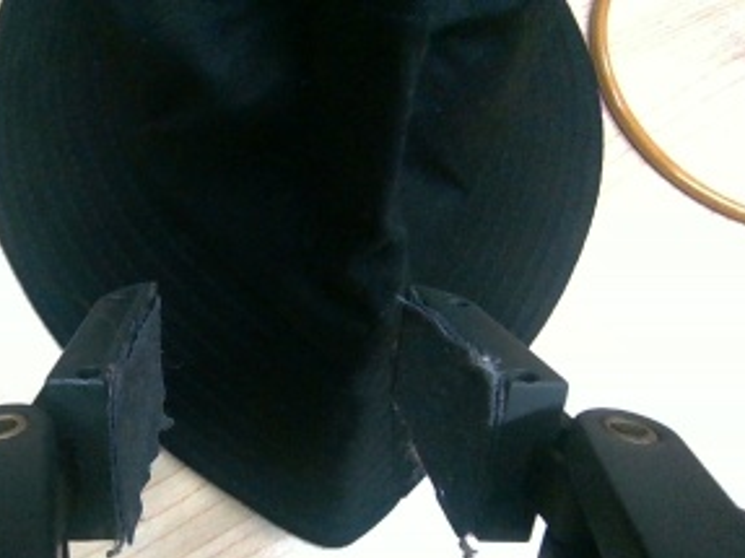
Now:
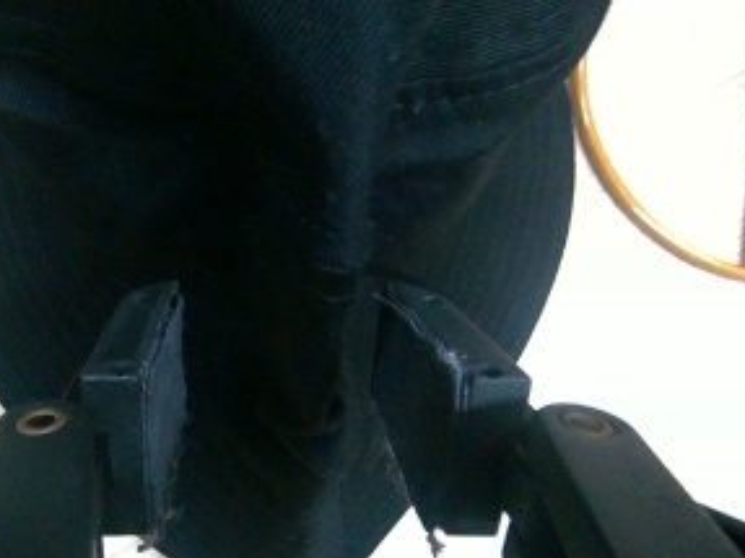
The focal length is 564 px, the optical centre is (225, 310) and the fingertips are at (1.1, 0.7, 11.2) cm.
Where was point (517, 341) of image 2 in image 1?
[549, 298]
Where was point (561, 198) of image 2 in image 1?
[590, 157]
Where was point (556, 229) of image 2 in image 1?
[585, 187]
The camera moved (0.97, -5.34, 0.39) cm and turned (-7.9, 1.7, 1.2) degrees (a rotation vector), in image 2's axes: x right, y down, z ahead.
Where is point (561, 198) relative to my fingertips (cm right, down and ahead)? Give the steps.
In image 1: (590, 157)
Lens distortion: small
Corrected for the turn = (590, 157) rotated by (7.9, -1.7, -1.2) degrees = (580, 66)
Disparity in y = 66 − 198 = -132 px
Pixels from centre = 66 − 310 = -244 px
Depth = (focal length × move down − pixels from centre × move ahead) ÷ disparity = (564 × (-5.34) − (-244) × 0.39) ÷ (-132) = (-3011.76 − (-95.16)) ÷ (-132) = -2916.6 ÷ (-132) = 22.1 cm
Right of the camera ≈ 13.4 cm
Down from the camera ≈ -4.4 cm
Offset = (right, down, depth) − fingertips = (13.4, -4.4, 22.1) − (1.1, 0.7, 11.2) = (12.3, -5.1, 10.9) cm
Is that point where the fingertips would close? no
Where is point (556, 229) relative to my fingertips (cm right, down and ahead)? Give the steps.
In image 1: (585, 187)
Lens distortion: small
Corrected for the turn = (585, 187) rotated by (7.9, -1.7, -1.2) degrees = (573, 98)
Disparity in y = 98 − 229 = -131 px
Pixels from centre = 98 − 310 = -212 px
Depth = (focal length × move down − pixels from centre × move ahead) ÷ disparity = (564 × (-5.34) − (-212) × 0.39) ÷ (-131) = (-3011.76 − (-82.68)) ÷ (-131) = -2929.08 ÷ (-131) = 22.4 cm
Right of the camera ≈ 13.3 cm
Down from the camera ≈ -3.2 cm
Offset = (right, down, depth) − fingertips = (13.3, -3.2, 22.4) − (1.1, 0.7, 11.2) = (12.2, -3.9, 11.2) cm
Is that point where the fingertips would close? no
